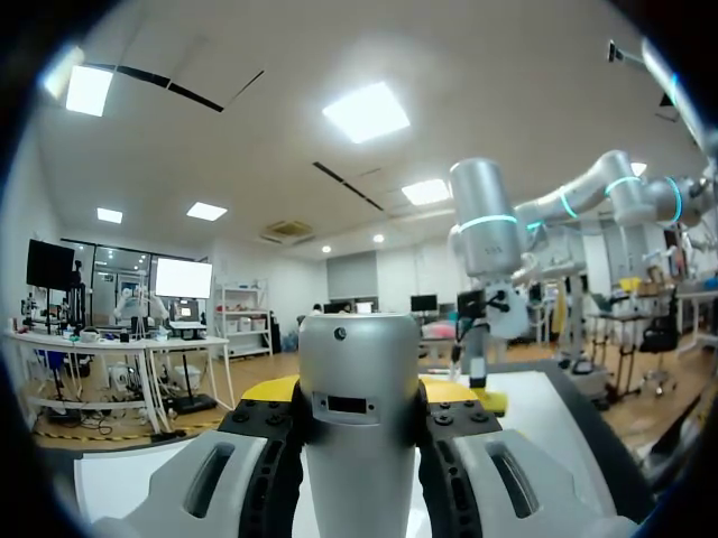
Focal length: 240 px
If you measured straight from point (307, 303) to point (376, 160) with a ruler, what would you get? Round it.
about 4.3 meters
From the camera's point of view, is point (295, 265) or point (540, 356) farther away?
point (295, 265)
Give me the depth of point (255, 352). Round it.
about 4.4 meters
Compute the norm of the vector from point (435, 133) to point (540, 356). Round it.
about 3.4 meters
